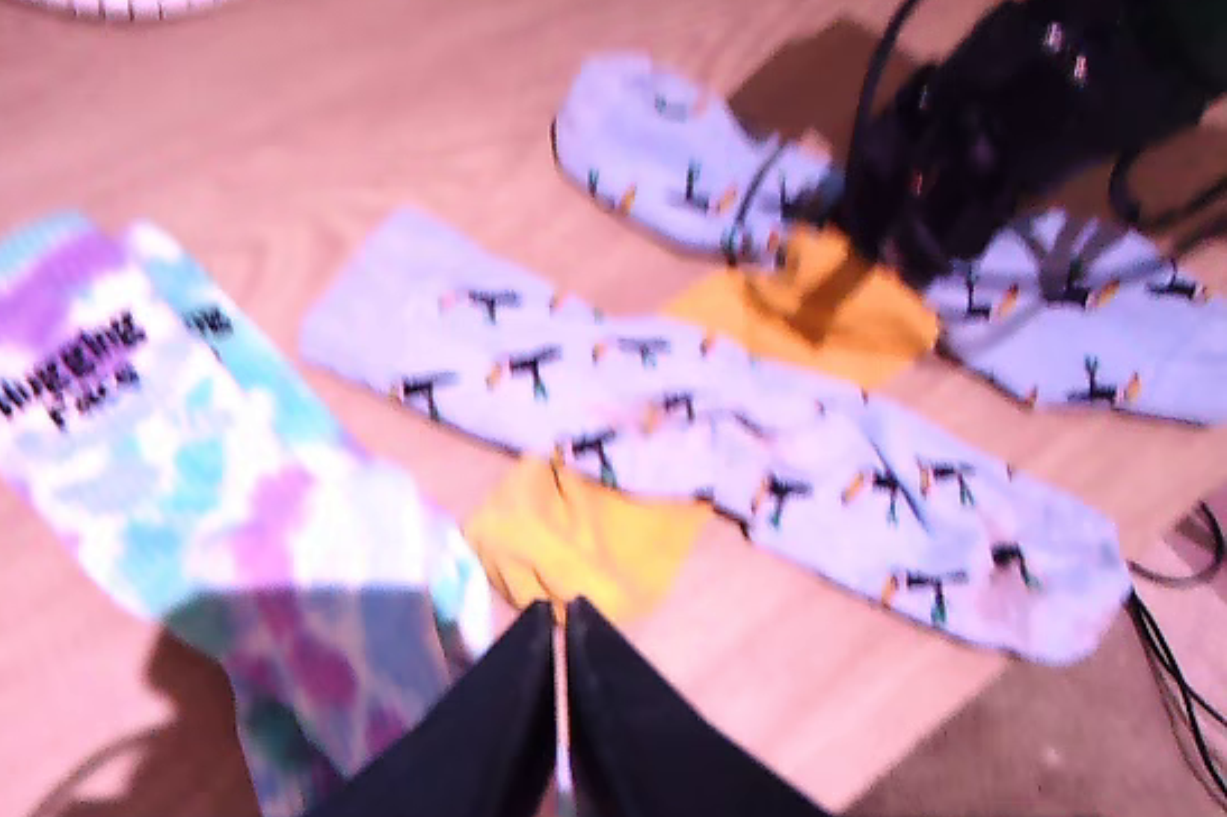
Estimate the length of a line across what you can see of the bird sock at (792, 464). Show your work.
Physical span ≈ 30.3 cm
Edges: (340, 276), (1121, 601)
Apparent span = sqrt((1121 - 340)^2 + (601 - 276)^2) = 846 px
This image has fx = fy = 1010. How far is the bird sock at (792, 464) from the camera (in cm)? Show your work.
Distance = focal length * physical span / apparent span = 1010 * 30.3 / 846 = 36.2 cm
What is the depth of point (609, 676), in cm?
10.6
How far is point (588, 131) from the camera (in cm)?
42.6
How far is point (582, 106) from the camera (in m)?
0.436
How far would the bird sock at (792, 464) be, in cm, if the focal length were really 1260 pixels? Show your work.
Distance = focal length * physical span / apparent span = 1260 * 30.3 / 846 = 45.1 cm
